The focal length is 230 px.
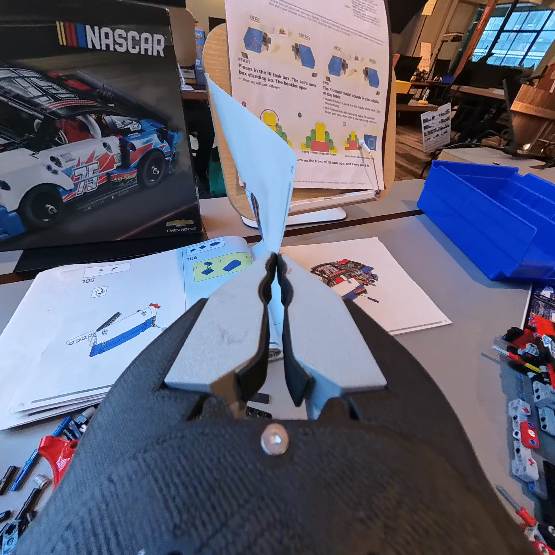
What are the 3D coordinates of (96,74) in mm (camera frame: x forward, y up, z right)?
(248, 216, -192)

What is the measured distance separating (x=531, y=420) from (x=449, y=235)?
35.1 centimetres

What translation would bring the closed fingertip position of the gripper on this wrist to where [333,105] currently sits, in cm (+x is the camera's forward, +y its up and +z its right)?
(21.3, 25.4, 8.8)

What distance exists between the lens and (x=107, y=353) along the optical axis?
23.0 cm

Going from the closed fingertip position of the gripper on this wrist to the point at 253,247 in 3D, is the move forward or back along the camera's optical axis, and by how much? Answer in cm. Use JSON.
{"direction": "forward", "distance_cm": 24.0}

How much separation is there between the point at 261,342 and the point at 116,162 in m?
0.353

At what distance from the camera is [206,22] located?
3882mm

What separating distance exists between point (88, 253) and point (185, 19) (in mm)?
1357

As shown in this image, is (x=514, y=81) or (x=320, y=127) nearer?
(x=320, y=127)

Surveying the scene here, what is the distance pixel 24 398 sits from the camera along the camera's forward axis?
0.629 feet

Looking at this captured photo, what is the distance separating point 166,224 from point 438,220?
54.6 cm

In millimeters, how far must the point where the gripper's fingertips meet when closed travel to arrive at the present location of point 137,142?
279

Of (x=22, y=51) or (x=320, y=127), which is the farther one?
(x=320, y=127)

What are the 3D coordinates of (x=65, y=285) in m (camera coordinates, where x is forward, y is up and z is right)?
(0.296, -0.010, -0.270)

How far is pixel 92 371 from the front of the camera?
8.42 inches

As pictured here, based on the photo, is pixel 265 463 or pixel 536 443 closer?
pixel 265 463

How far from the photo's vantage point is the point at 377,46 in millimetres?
380

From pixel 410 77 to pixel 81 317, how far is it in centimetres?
508.6

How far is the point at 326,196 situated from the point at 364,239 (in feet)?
0.375

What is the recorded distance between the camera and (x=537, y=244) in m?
0.480

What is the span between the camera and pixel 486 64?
110.26 inches

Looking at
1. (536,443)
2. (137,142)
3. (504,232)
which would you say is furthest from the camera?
(504,232)

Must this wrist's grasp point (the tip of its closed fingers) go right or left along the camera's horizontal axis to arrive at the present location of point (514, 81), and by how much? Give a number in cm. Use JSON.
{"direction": "right", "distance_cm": 66.7}

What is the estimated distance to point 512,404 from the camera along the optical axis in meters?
0.240

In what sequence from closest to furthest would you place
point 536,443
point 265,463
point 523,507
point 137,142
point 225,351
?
point 265,463, point 225,351, point 523,507, point 536,443, point 137,142

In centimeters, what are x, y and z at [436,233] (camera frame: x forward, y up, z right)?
(49.0, 9.3, 33.5)

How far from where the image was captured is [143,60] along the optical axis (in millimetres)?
249
